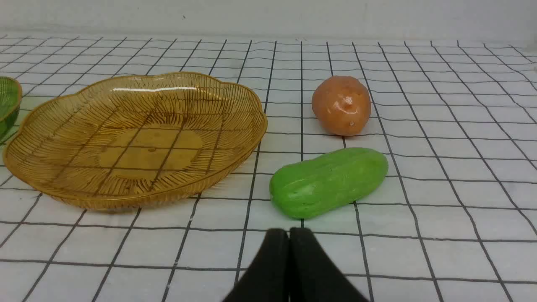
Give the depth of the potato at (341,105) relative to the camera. 40.9cm
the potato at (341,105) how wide 6.7cm
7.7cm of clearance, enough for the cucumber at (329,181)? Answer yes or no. yes
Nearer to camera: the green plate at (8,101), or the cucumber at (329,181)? the cucumber
